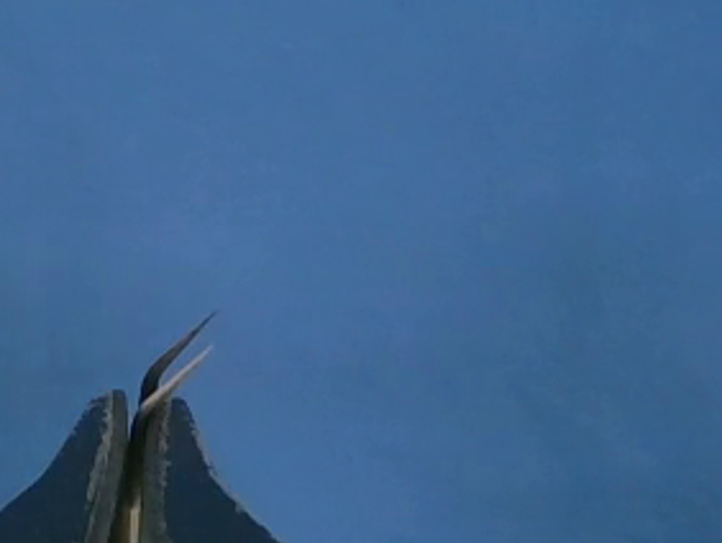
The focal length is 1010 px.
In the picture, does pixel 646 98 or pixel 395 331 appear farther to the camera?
pixel 646 98

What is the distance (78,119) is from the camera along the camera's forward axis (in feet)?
1.162

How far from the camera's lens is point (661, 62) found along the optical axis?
515 millimetres

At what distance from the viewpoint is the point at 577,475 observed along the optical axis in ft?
1.586

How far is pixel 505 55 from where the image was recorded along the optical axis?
46.3 centimetres

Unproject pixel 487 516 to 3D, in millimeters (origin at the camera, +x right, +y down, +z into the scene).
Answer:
(54, 108, 456)

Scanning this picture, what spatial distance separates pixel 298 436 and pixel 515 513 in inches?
4.66

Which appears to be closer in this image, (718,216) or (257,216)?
(257,216)

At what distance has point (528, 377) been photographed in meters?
0.469

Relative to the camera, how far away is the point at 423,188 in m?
0.439

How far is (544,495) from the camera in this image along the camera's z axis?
18.62 inches

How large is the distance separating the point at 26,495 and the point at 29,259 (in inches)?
10.29

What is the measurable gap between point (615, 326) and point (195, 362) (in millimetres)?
215

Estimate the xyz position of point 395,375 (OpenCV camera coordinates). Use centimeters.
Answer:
(1.3, 4.4, 43.0)

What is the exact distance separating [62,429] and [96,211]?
0.262 ft

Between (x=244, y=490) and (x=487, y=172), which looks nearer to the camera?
(x=244, y=490)

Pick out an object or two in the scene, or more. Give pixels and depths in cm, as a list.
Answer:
- cloth [395, 185]: 43.0 cm

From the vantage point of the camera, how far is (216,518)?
0.094 meters
